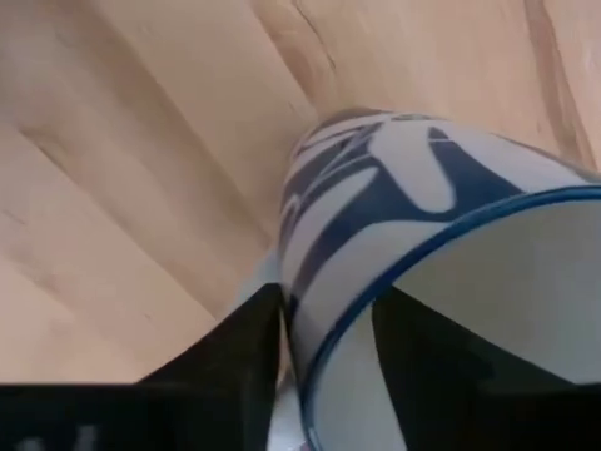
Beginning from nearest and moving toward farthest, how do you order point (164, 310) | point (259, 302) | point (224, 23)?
point (259, 302) < point (224, 23) < point (164, 310)

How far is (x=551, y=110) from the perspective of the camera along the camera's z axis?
17.2cm

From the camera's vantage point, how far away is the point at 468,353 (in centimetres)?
6.7

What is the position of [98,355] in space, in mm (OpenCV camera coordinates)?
(-95, 61, 187)

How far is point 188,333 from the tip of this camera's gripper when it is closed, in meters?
0.107

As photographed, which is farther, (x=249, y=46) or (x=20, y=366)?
(x=20, y=366)

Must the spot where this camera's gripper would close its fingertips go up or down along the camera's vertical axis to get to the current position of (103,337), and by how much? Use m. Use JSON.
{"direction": "down", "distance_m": 0.032}

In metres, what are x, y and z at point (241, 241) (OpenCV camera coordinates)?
(-0.025, 0.007, 0.173)

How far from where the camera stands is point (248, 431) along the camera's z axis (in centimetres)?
6.3

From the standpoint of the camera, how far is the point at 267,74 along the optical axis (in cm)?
14.3

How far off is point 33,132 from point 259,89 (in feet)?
0.264

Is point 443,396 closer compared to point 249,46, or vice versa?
point 443,396

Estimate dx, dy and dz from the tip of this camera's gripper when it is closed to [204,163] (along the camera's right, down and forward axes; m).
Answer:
(-0.045, -0.043, 0.045)

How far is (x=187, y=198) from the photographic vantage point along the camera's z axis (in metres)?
0.159

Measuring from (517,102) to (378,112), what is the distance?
0.063 m

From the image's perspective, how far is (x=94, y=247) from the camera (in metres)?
0.162

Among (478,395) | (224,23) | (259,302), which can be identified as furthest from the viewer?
(224,23)

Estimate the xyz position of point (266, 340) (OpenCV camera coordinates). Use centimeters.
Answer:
(-0.6, 2.2, 7.6)

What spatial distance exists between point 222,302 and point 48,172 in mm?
88

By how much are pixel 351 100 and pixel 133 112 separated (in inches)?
3.12

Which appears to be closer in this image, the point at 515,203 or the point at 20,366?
the point at 515,203

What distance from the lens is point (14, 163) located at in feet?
0.465

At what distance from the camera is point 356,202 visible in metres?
0.092

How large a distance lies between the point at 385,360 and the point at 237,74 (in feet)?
0.345

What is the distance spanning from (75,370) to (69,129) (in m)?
0.117

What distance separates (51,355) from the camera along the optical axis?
0.183 meters

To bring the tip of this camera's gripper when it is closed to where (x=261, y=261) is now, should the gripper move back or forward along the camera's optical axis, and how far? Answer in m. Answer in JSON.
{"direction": "forward", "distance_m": 0.070}
